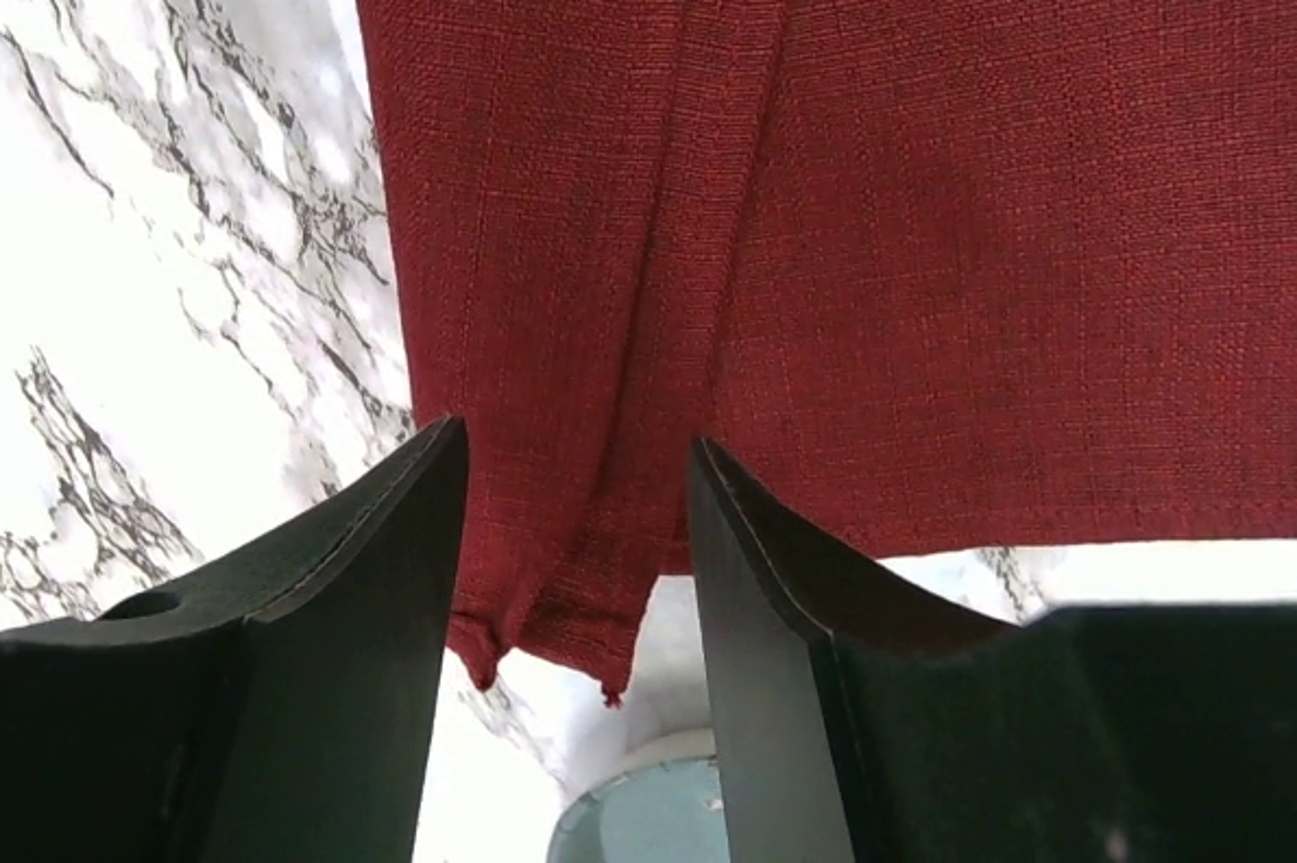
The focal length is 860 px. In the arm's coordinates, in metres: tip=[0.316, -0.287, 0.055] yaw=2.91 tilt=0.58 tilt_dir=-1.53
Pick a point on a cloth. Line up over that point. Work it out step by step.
Cloth: at (853, 149)
Where the gripper would land: (594, 406)
Offset right in the image ≈ 0.047 m
Offset up in the image ≈ 0.050 m
Image right, in the arm's axes = (cos(yaw), sin(yaw)) = (cos(2.91), sin(2.91)) = (-0.973, 0.230)
Image up, in the arm's axes = (-sin(yaw), cos(yaw)) = (-0.230, -0.973)
Move = offset right × image right + offset up × image up = 0.047 × (-0.973, 0.230) + 0.050 × (-0.230, -0.973) = (-0.057, -0.038) m
Target = tip + move = (0.316, -0.287) + (-0.057, -0.038) = (0.259, -0.325) m
Distance to move = √((-0.057)² + (-0.038)²) = 0.069 m
Lined up to begin with (within 0.02 m)? 0.069 ≥ 0.02, so no
